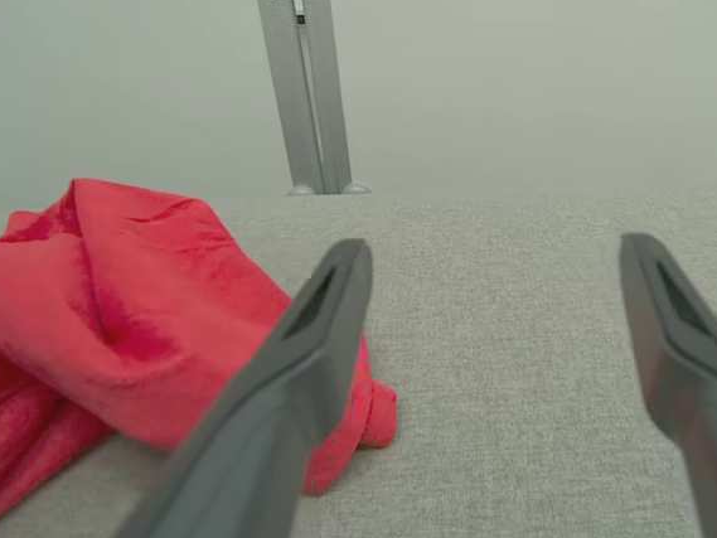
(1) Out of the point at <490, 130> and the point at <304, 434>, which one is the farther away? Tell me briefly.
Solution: The point at <490, 130> is the farther one.
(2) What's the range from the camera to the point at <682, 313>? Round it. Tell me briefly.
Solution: I'd say 3 inches.
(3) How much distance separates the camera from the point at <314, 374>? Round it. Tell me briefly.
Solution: 3 inches, roughly.
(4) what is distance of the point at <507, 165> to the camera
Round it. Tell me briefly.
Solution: Close to 29 inches.
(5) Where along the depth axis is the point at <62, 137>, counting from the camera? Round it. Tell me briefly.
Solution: 32 inches or so.
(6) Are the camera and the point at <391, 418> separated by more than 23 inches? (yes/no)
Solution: no
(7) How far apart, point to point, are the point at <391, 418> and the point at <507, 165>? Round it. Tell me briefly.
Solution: Best guess: 21 inches.
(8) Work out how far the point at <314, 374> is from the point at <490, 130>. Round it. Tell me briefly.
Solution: Roughly 27 inches.
